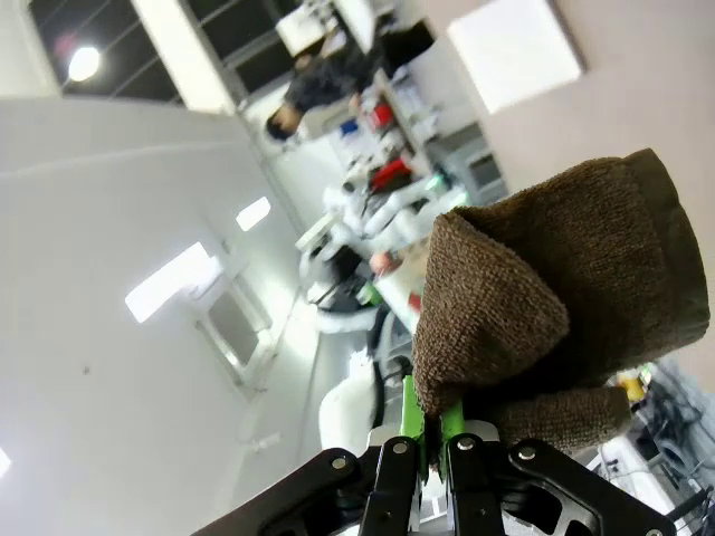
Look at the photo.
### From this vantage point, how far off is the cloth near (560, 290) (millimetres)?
119 millimetres, roughly.

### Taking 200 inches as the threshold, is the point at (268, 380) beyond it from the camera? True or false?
false

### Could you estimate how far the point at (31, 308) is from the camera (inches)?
Roughly 55.2 inches.

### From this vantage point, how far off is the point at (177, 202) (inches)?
That's 119.2 inches.

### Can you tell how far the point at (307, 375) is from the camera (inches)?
148.8 inches.

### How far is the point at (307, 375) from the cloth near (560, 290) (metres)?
Around 3.799 metres.

